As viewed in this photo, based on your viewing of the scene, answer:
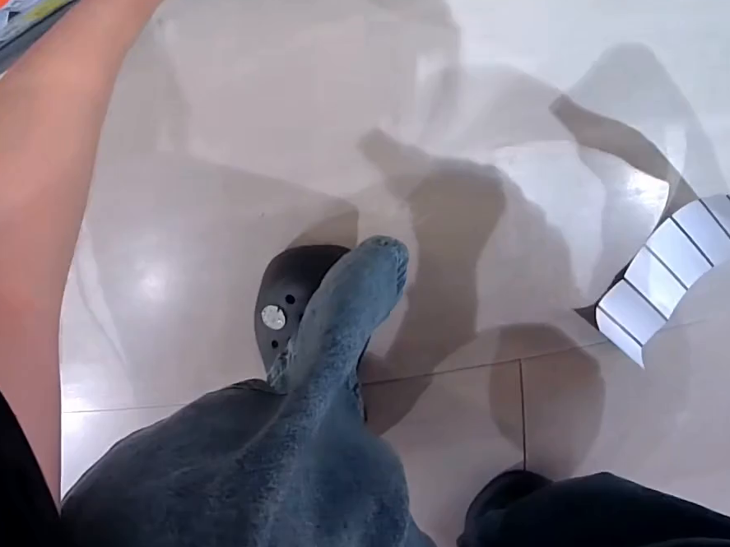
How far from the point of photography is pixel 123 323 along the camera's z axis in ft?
1.742

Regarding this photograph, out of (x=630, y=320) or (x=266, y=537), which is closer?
(x=266, y=537)

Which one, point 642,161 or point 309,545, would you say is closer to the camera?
point 309,545

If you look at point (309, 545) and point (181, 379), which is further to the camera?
point (181, 379)

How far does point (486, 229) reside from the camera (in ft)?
1.496

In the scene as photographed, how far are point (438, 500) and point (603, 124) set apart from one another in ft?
1.515

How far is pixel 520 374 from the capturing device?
50.9 cm

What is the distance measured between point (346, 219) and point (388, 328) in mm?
116

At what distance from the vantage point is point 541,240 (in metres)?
0.455

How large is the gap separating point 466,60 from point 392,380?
320 mm

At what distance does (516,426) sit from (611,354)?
132 mm

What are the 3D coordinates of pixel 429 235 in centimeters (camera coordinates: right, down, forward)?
(6.0, -3.5, 46.4)

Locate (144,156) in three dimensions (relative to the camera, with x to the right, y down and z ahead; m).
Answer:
(-0.216, -0.120, 0.461)

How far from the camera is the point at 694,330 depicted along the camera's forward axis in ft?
1.510

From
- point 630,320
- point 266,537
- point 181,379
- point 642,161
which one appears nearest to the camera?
point 266,537

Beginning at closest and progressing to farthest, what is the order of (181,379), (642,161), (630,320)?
(642,161)
(630,320)
(181,379)

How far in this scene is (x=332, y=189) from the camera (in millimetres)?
457

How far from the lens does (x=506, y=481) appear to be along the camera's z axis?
56.0 centimetres

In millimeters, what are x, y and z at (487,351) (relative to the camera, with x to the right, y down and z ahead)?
(126, 77, 500)

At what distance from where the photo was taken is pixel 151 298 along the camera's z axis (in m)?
0.515

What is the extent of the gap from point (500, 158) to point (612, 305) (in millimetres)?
189

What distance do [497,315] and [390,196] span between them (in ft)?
0.512

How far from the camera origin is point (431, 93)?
16.48 inches
